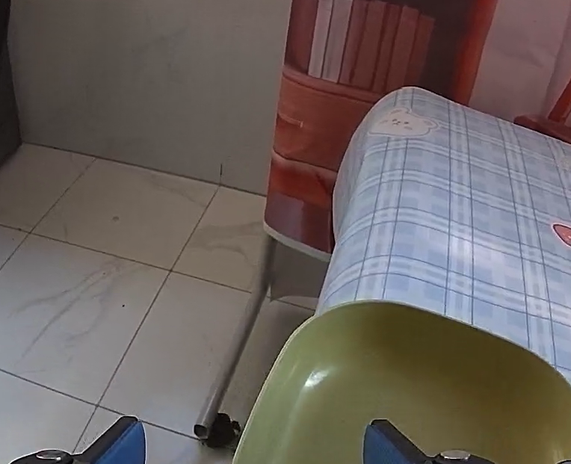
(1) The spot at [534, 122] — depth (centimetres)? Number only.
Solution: 57.3
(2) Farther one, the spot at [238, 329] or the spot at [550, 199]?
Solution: spot at [238, 329]
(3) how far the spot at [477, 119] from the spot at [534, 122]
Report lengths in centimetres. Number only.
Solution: 14.7
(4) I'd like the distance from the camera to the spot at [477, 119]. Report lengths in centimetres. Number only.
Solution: 47.3
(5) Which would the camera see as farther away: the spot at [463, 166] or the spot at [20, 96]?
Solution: spot at [20, 96]
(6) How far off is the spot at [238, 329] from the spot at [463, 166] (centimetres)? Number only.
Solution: 51.6
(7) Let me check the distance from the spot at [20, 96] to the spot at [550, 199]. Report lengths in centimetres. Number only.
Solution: 109.1
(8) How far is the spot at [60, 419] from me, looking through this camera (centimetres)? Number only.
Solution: 70.0
